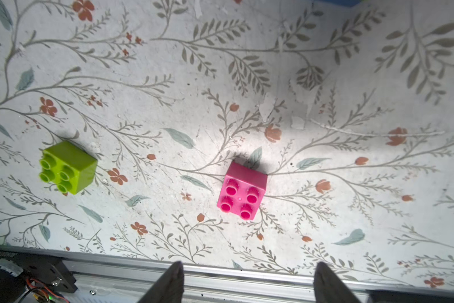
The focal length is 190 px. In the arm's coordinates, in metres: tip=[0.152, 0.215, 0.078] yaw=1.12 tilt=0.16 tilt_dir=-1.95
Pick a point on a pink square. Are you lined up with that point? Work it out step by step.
Pink square: at (245, 182)
Where the gripper would land: (264, 200)
Offset right in the picture ~ -0.015 m
Offset up in the picture ~ 0.014 m
Picture right, in the arm's axes = (cos(yaw), sin(yaw)) = (cos(1.12), sin(1.12)) = (0.436, 0.900)
Picture up, in the arm's axes = (-sin(yaw), cos(yaw)) = (-0.900, 0.436)
Move = offset right * picture right + offset up * picture up = -0.015 * (0.436, 0.900) + 0.014 * (-0.900, 0.436) = (-0.019, -0.007) m
New position = tip + move = (0.152, 0.215) + (-0.019, -0.007) = (0.133, 0.208) m
Length of the move = sqrt((-0.019)**2 + (-0.007)**2) = 0.02025 m
Lined up (within 0.02 m)? 0.02025 >= 0.02, so no
